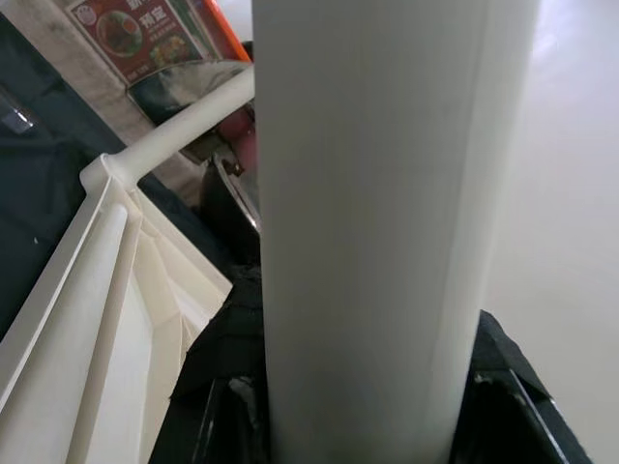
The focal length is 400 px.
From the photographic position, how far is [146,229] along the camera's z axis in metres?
0.456

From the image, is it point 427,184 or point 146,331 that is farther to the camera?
point 146,331

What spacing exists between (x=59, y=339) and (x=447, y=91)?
283mm

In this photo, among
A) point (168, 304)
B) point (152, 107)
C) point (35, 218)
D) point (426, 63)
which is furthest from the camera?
point (152, 107)

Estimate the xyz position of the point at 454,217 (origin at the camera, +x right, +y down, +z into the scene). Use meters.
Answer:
(0.019, -0.002, 0.053)

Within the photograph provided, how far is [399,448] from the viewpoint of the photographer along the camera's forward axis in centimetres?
5.7

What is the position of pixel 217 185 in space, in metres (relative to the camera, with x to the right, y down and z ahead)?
(-0.199, -0.094, 0.808)

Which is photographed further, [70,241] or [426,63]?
[70,241]

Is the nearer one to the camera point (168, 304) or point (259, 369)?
point (259, 369)

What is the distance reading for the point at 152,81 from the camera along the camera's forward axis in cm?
88.6

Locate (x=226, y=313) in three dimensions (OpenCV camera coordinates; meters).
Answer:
(-0.016, 0.015, 0.074)

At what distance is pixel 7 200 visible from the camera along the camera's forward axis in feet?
1.023

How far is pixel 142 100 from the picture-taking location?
0.893 metres

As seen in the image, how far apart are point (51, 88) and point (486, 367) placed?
2.047 ft

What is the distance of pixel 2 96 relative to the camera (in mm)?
397

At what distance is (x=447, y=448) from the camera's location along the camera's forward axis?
0.062 metres

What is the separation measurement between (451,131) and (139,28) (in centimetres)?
98.8

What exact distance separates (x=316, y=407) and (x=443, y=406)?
19 mm

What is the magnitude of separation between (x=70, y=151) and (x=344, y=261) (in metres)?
0.504

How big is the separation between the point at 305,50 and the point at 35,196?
0.385 m

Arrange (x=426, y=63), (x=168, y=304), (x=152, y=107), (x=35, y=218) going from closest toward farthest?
(x=426, y=63), (x=35, y=218), (x=168, y=304), (x=152, y=107)

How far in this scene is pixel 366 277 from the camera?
53mm

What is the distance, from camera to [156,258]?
446 mm
